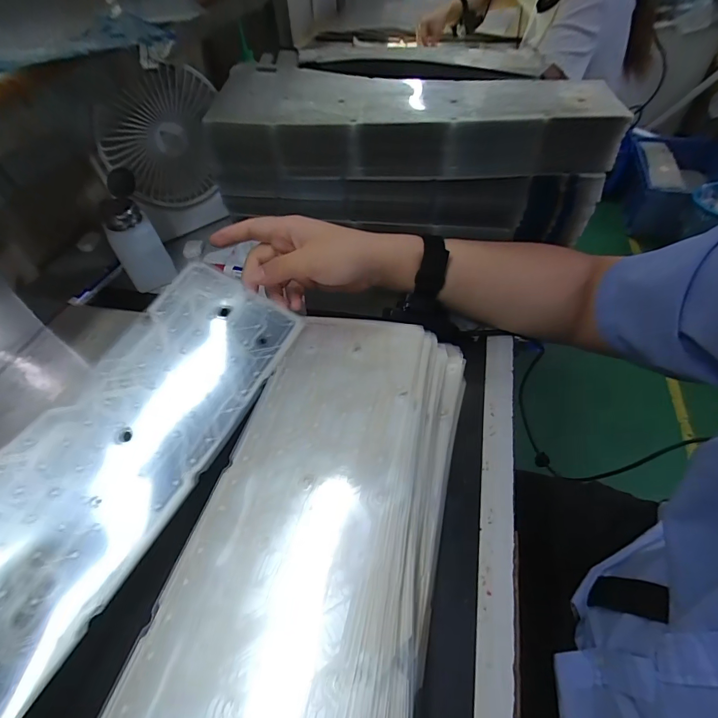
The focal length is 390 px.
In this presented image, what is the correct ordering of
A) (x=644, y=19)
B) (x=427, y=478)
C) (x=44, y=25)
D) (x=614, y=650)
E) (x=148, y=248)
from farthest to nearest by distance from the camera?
(x=644, y=19), (x=44, y=25), (x=148, y=248), (x=614, y=650), (x=427, y=478)

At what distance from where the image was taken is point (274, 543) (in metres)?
0.256

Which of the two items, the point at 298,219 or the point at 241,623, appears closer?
the point at 241,623

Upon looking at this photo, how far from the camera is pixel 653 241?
6.641ft

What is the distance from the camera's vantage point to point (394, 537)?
0.257 m

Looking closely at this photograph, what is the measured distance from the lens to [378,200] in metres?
0.467

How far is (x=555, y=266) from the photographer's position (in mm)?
390

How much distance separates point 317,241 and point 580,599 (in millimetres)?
450

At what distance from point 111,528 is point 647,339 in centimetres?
42.5

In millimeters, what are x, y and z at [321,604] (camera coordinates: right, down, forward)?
(-22, 146, 233)

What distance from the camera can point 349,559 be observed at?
0.247 metres

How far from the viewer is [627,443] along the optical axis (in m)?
0.604

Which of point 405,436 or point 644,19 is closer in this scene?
point 405,436

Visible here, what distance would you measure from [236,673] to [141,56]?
1.585ft

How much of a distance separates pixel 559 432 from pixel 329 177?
51.9 centimetres

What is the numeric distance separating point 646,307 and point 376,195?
0.299m

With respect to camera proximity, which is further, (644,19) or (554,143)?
(644,19)

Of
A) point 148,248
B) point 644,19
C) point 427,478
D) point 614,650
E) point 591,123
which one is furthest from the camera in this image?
point 644,19

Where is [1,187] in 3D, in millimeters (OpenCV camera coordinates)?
(-463, -222, 507)

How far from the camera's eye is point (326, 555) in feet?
0.814

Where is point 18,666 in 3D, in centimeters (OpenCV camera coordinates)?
(-19.2, 17.3, 22.0)

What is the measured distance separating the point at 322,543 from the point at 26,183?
2.020ft

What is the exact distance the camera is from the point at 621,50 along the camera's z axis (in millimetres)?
942
